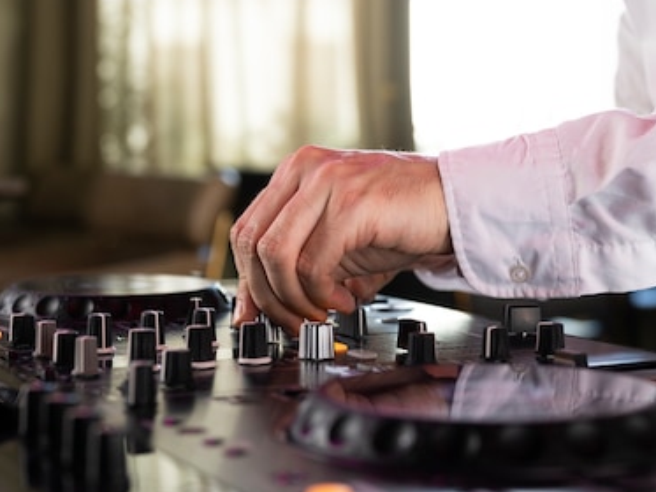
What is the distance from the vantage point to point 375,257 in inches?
34.9

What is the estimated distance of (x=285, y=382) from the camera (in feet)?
2.39

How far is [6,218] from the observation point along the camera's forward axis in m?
5.25

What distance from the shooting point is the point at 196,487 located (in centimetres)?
52

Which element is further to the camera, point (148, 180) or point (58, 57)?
point (58, 57)

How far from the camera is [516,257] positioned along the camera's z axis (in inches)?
33.7

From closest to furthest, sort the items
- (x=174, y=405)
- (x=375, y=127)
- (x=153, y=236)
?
(x=174, y=405) < (x=153, y=236) < (x=375, y=127)

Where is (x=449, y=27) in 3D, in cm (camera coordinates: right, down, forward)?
(39, -70, 453)

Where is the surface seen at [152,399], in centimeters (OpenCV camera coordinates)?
(-8, 7, 66)

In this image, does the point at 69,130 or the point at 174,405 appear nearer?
the point at 174,405

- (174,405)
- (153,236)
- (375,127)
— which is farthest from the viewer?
(375,127)

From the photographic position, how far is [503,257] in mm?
856

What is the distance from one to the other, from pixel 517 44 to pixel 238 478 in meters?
3.85

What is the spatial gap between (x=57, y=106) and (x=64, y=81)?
94 mm

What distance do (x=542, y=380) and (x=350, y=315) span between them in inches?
10.6

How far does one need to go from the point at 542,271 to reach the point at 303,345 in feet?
0.52

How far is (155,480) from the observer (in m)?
0.53

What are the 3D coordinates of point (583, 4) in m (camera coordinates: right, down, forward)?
(0.75, -0.71, 4.16)

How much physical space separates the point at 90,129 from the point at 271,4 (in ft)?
2.58

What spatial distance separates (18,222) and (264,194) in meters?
4.43

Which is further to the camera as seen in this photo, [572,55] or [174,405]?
[572,55]

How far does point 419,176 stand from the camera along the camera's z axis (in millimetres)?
835

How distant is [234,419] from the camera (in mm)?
635
